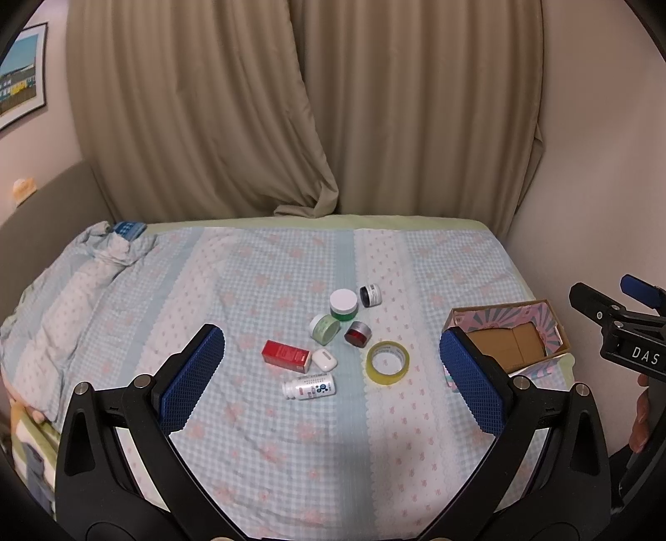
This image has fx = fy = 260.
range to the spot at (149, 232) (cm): 99.8
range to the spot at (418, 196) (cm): 100.0
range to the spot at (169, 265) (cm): 84.4
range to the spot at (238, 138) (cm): 76.7
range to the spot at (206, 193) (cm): 90.3
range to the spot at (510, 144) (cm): 79.2
